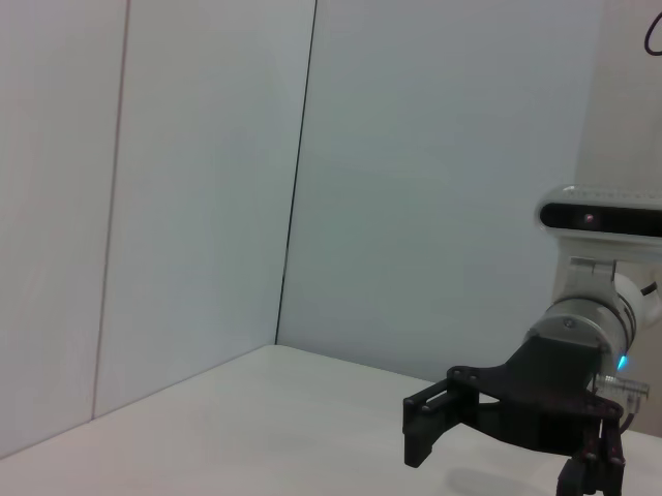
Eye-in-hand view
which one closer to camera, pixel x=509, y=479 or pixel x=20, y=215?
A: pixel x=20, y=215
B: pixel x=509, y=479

A

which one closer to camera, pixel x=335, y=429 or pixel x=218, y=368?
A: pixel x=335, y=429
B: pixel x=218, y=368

A

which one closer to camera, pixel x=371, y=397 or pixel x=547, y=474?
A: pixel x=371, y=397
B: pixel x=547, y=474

B

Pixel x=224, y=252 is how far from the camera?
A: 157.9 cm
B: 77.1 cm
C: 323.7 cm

B

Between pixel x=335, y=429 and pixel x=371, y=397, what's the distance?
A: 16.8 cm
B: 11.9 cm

B

